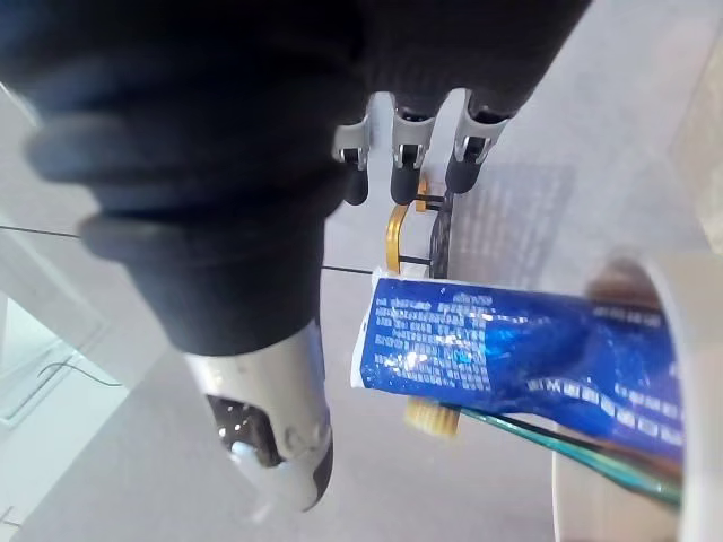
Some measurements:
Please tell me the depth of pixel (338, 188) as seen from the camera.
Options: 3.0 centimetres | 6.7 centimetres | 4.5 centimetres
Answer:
6.7 centimetres
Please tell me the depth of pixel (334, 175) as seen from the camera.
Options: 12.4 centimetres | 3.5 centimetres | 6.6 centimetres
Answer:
6.6 centimetres
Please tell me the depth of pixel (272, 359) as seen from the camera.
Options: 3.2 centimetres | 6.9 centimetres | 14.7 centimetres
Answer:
6.9 centimetres
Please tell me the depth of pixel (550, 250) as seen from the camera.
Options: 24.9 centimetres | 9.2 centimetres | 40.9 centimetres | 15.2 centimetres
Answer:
40.9 centimetres
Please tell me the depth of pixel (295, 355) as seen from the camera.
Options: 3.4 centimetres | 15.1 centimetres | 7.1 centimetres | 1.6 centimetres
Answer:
7.1 centimetres
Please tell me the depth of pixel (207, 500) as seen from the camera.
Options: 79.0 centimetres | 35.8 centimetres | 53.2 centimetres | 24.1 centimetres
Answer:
79.0 centimetres
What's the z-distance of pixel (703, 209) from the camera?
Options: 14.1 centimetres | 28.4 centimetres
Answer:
28.4 centimetres
